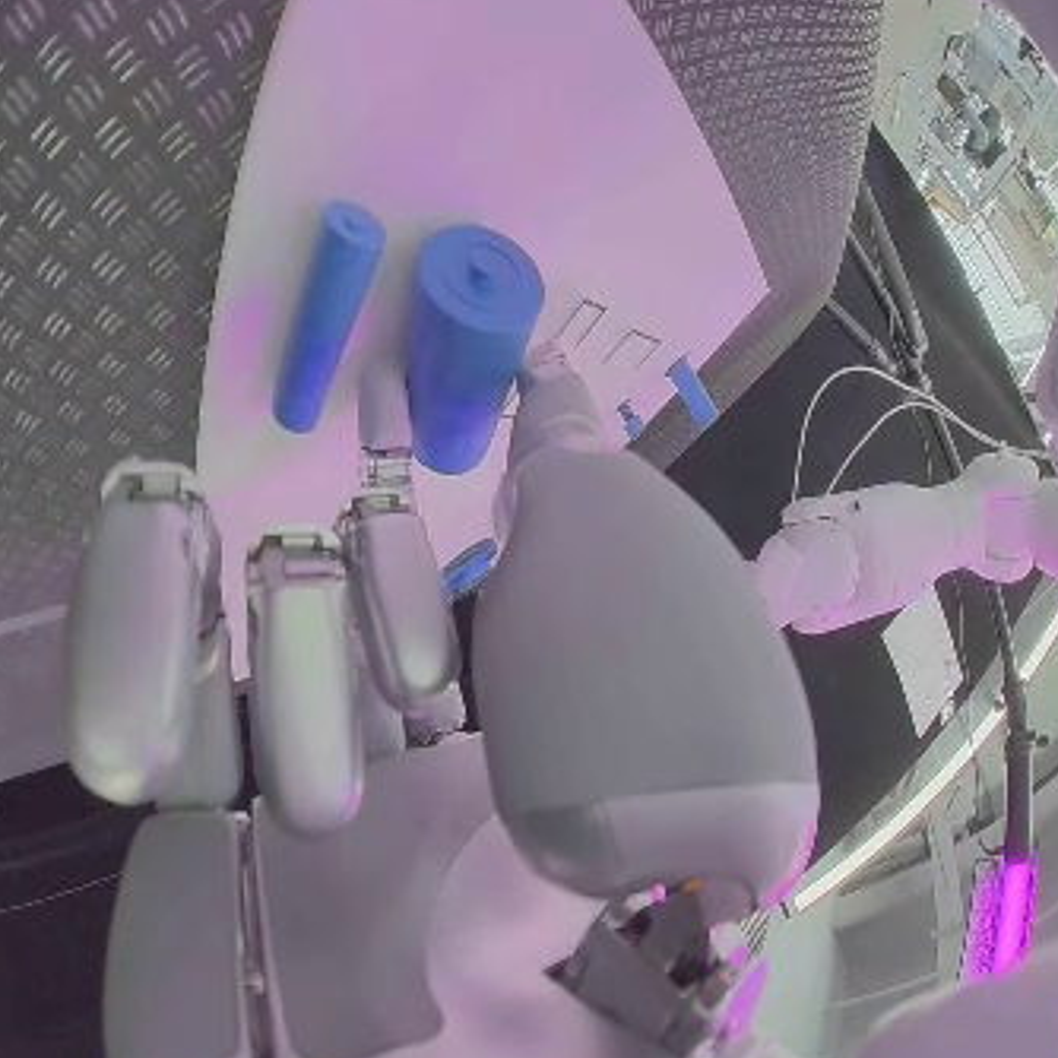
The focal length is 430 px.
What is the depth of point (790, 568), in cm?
33.2
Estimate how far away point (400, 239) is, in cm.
10.2
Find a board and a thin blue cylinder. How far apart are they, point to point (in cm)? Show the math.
Board: at (521, 49), depth ~ 7.7 cm
Thin blue cylinder: at (327, 315), depth ~ 8.7 cm
Gap across the image ~ 6.5 cm
Depth gap = 8.7 - 7.7 = 1.0 cm
Straight-line distance = sqrt(gap across the image**2 + depth gap**2) = sqrt(6.5**2 + 1.0**2) = 6.6 cm
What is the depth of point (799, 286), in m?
0.36
